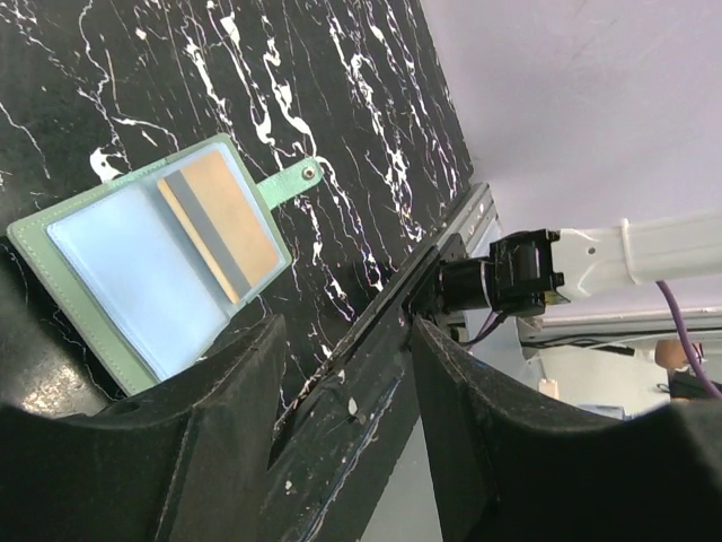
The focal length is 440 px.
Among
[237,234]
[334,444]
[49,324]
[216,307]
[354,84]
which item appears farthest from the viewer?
[354,84]

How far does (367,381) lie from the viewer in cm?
40.5

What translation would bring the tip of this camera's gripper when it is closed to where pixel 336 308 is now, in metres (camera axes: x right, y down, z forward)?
(-0.012, 0.011, 0.230)

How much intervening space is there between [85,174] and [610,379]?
11.058ft

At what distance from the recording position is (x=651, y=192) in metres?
0.647

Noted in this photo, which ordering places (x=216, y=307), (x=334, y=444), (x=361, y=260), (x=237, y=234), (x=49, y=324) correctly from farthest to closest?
(x=361, y=260) > (x=334, y=444) > (x=237, y=234) > (x=216, y=307) > (x=49, y=324)

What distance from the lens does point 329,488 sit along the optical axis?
342 millimetres

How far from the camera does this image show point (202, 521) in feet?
0.237

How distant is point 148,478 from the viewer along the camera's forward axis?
0.053 metres

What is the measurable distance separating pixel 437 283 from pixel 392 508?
0.810ft

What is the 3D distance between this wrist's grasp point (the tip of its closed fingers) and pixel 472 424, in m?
0.078

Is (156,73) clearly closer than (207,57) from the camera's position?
Yes

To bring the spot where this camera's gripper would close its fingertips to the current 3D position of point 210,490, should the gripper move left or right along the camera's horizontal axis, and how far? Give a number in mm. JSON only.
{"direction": "left", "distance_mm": 21}

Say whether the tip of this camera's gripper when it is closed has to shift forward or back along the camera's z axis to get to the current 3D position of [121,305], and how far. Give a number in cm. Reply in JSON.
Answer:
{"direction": "forward", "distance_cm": 6.2}

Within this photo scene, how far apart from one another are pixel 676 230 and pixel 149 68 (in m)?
0.424

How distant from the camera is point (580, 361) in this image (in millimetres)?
3143

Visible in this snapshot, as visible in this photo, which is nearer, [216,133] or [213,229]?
[213,229]

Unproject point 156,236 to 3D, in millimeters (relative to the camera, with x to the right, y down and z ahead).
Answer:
(-107, -21, 239)

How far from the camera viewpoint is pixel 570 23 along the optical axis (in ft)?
1.917

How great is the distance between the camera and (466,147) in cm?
71.3

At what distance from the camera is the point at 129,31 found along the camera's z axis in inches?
10.06

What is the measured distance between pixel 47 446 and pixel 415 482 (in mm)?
459

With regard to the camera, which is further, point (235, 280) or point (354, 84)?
point (354, 84)

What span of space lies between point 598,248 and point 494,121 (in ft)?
1.174

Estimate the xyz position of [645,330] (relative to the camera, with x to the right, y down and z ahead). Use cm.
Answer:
(48.8, 9.3, 72.8)

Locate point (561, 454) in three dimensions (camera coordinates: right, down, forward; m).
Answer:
(0.022, 0.019, 0.046)

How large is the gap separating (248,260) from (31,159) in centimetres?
12.8
